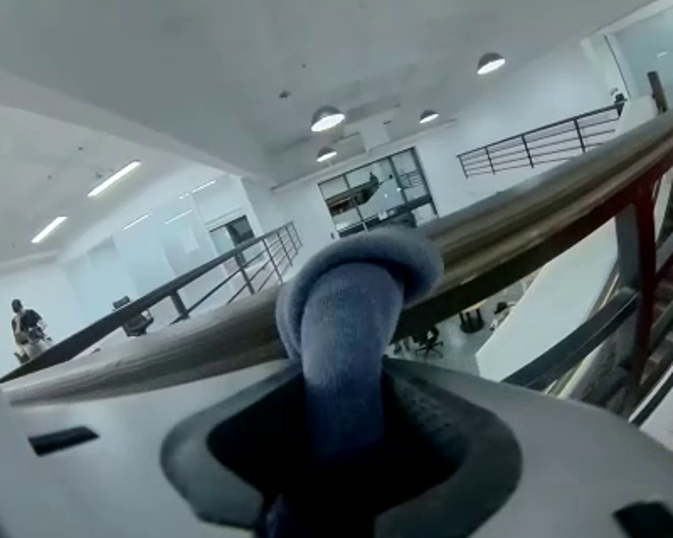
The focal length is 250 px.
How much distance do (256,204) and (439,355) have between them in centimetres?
532.8

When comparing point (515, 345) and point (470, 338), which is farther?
point (470, 338)

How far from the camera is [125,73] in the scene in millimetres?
1268

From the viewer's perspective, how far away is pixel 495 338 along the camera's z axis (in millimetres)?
2187

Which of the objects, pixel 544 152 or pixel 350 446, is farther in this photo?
pixel 544 152

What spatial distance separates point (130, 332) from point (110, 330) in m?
4.380

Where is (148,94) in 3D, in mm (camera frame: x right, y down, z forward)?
(-1665, -1473, 1601)

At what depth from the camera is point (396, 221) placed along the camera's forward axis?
885.3 cm

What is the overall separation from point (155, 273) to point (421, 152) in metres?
8.789

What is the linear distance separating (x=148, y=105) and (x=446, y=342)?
670.7 cm

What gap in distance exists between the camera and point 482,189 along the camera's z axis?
7.619 meters

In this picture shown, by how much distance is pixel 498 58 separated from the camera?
120.59 inches

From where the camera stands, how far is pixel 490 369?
221.3 cm

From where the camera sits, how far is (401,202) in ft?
28.814

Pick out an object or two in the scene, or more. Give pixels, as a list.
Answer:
- cloth [345,308]
- handrail [557,216]

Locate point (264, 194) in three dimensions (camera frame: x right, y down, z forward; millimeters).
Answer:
(-1953, -2009, 6541)

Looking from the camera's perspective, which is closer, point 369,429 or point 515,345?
point 369,429

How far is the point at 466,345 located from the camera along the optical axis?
211.28 inches
